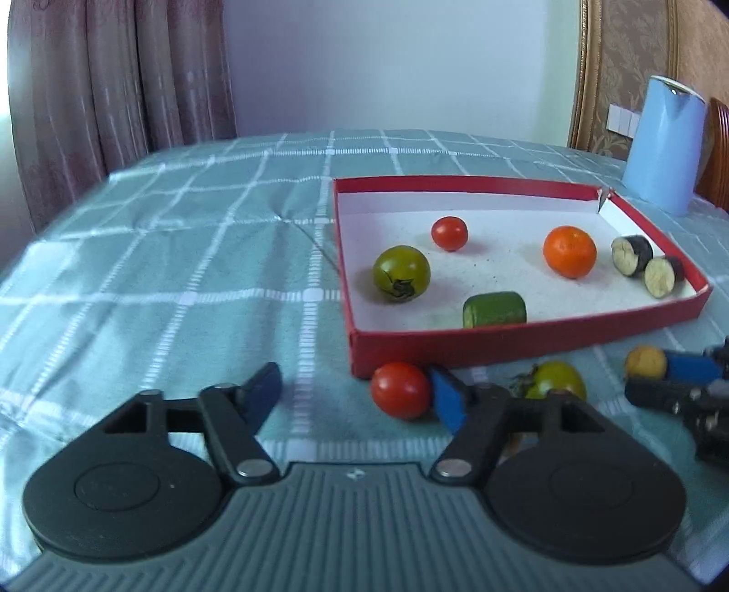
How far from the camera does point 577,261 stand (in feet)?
0.701

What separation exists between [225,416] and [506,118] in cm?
119.9

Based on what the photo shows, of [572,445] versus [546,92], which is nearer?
[572,445]

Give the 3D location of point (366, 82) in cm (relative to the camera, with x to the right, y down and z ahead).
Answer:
(3.6, -70.1, 100.5)

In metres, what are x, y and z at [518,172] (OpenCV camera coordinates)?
(0.233, -0.166, 0.426)

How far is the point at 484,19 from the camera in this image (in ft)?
2.524

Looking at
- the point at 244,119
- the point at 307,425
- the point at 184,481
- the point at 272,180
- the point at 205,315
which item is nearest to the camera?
the point at 184,481

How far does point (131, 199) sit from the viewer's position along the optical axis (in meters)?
0.369

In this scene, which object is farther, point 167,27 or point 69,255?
point 167,27

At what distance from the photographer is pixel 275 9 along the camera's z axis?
2.853 ft

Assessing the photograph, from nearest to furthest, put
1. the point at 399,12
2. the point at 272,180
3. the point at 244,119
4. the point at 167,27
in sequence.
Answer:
the point at 272,180
the point at 167,27
the point at 399,12
the point at 244,119

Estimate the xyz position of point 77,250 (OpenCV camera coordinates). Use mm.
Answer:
(-299, -41, 273)

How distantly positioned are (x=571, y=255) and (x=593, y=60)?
3.185ft

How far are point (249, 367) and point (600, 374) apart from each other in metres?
0.202

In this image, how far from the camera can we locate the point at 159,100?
754 millimetres

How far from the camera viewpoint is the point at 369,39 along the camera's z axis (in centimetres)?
90.5

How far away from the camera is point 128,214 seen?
0.331 meters

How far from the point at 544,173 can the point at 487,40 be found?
743mm

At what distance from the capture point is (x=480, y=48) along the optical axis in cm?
83.9

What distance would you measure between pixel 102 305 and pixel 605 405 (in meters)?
0.341

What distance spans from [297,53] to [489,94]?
672 mm

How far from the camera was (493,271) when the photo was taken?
0.234 metres

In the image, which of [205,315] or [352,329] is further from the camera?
[205,315]
